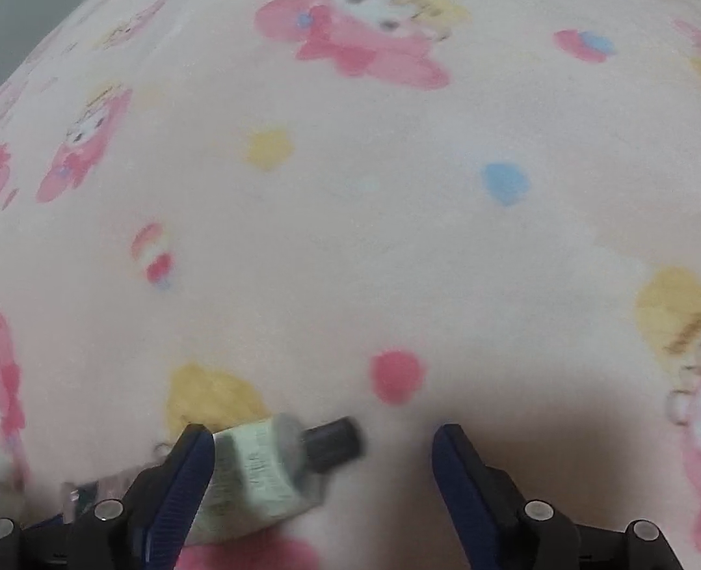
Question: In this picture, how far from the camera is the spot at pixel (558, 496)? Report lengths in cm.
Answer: 9.4cm

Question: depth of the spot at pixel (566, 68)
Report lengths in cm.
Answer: 14.7cm

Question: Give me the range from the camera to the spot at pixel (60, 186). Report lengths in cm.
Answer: 18.1cm

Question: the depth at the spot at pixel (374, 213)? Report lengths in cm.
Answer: 13.1cm

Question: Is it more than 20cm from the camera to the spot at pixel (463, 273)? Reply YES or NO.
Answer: NO

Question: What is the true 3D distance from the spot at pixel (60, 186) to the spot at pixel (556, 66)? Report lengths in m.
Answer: 0.264m

